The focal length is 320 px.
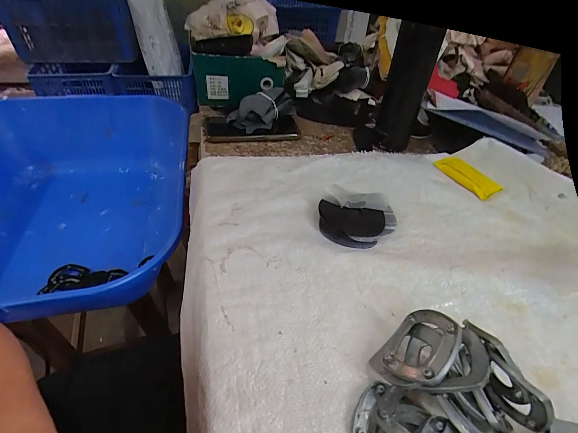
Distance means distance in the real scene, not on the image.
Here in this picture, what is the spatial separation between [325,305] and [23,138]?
851 mm

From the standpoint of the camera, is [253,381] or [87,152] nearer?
[253,381]

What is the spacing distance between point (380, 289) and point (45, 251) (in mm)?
707

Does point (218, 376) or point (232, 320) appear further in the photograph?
point (232, 320)

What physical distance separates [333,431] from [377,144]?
0.465 metres

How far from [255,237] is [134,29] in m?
1.701

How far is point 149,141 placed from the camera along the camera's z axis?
2.748ft

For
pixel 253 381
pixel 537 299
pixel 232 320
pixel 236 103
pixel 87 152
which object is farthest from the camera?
pixel 87 152

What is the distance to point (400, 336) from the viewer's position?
0.928ft

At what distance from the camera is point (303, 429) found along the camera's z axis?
0.795 ft

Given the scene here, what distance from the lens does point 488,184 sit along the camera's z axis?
50.0 cm

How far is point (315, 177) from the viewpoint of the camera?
492 mm

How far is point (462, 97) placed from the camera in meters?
0.678

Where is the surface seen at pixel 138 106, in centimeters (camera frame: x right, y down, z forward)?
(-38.8, -28.4, 82.2)

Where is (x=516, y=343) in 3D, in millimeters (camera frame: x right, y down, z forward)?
(224, 124, 314)

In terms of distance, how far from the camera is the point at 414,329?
11.00 inches

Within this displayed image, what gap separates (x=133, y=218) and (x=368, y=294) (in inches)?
23.69

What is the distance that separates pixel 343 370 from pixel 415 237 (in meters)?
0.207

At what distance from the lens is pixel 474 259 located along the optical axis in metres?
0.380

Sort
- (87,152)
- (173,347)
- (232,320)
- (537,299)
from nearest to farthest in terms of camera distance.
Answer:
(232,320), (537,299), (173,347), (87,152)

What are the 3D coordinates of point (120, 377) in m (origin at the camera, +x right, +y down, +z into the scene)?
(-0.219, 0.209, 0.414)

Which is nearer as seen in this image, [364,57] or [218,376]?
[218,376]

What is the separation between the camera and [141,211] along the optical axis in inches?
30.10
